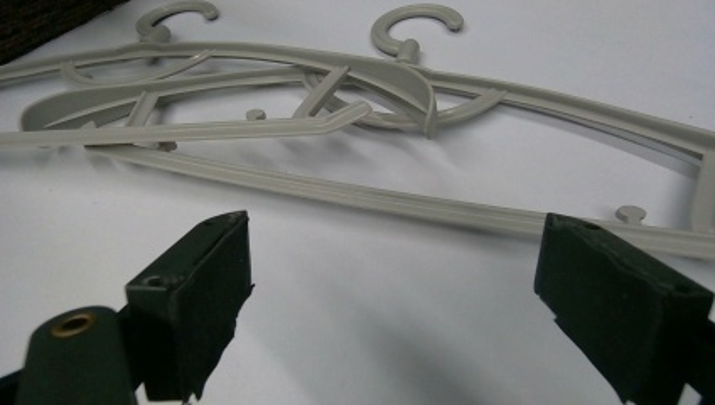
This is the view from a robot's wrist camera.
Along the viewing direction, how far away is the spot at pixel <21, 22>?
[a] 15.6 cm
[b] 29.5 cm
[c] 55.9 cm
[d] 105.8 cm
b
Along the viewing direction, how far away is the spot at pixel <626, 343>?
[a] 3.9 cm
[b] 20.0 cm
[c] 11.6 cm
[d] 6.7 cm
d
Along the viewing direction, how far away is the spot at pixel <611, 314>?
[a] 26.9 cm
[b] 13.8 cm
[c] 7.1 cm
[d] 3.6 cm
c
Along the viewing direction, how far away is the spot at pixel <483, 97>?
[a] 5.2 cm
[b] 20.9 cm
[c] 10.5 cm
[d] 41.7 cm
b
